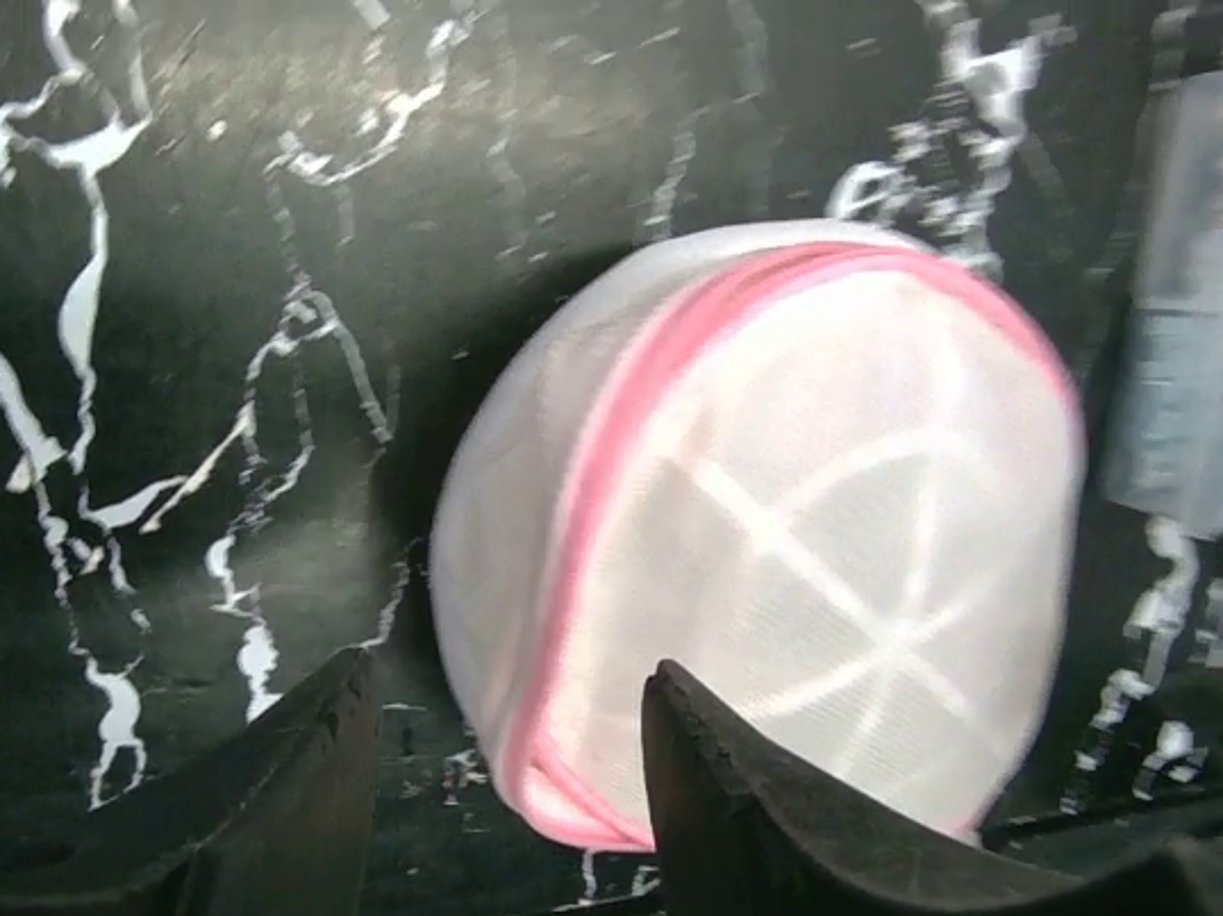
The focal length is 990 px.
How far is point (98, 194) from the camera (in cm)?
19.7
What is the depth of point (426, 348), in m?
0.230
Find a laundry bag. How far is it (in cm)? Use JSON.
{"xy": [764, 478], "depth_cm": 18.7}
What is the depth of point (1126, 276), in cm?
29.7
